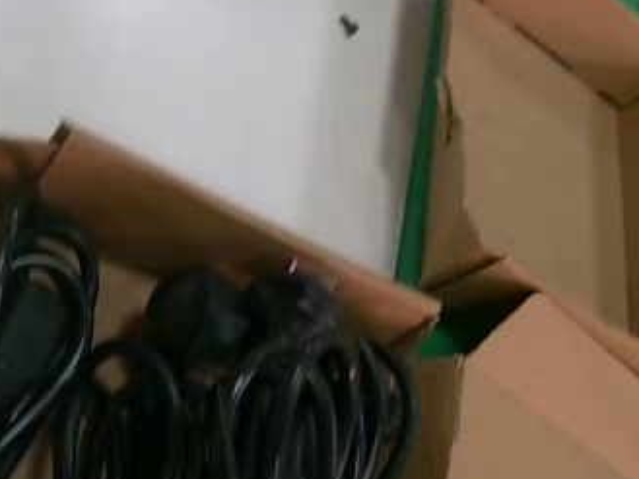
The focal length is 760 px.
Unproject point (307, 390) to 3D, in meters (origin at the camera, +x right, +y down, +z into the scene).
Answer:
(-0.004, 0.047, 0.236)

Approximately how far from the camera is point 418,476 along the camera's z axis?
319 millimetres

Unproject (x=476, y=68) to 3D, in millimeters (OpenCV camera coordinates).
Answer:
(97, -106, 491)

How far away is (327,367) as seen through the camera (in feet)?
0.836

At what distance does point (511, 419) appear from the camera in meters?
0.354

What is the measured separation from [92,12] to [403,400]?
222 mm

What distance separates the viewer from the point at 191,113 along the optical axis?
35.9cm

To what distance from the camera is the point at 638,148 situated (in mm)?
559

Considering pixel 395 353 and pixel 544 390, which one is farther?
pixel 544 390

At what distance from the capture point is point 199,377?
0.840 ft

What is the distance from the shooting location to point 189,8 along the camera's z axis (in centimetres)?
38.2

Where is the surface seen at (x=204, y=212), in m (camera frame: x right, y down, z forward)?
(-0.042, -0.010, 0.275)

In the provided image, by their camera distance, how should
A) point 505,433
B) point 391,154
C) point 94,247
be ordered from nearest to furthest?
point 94,247, point 505,433, point 391,154

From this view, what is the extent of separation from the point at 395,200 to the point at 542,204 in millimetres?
119

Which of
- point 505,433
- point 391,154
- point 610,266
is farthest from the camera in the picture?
point 610,266

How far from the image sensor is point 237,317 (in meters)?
0.269

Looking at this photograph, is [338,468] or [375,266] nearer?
[338,468]

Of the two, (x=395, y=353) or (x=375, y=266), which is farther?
(x=375, y=266)

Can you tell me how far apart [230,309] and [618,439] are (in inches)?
9.87

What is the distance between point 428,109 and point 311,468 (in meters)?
0.255

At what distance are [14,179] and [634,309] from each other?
0.396 meters

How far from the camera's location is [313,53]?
0.423 metres

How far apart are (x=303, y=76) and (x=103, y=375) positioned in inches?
8.18
